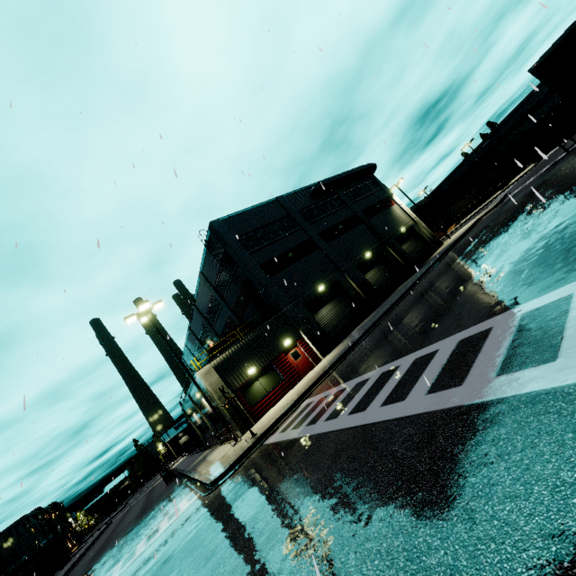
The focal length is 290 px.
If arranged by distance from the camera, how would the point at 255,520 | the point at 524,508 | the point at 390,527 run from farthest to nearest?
the point at 255,520 → the point at 390,527 → the point at 524,508

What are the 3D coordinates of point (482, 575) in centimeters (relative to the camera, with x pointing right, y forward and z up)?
(147, 217, -217)

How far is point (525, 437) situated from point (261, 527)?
505cm

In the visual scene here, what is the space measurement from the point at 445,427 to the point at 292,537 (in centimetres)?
294

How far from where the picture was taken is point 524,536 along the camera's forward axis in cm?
220

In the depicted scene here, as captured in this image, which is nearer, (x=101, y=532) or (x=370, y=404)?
(x=370, y=404)

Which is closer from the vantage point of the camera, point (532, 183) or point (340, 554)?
point (340, 554)

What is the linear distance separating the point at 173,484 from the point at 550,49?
36.3m

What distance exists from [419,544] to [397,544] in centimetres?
30

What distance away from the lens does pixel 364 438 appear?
18.7 ft

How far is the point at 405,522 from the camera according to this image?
315 centimetres

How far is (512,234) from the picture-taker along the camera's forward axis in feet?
40.2

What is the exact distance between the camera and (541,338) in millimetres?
4238

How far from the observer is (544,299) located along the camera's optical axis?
5207 mm

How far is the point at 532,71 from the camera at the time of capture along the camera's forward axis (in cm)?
864

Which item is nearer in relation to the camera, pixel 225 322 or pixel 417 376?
pixel 417 376

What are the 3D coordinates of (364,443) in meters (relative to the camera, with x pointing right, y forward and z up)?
(1.47, 5.50, -2.96)

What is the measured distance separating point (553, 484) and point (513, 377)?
6.09 ft

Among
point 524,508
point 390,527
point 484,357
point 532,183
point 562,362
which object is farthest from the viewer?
point 532,183

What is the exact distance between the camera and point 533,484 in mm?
2486

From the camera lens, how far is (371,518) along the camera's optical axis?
3.59 metres

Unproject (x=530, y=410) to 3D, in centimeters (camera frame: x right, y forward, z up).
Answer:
(271, 321, -137)

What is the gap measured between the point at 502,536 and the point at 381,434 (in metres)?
3.11
